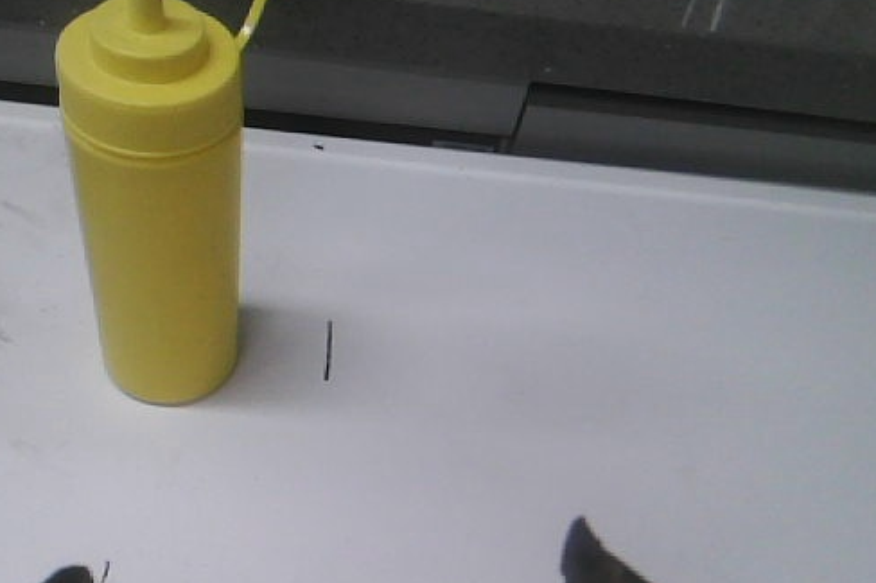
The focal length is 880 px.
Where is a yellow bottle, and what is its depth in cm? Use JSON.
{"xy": [146, 63], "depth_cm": 27.6}
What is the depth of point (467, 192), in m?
0.51
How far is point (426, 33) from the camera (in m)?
0.47
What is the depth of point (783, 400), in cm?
43.9
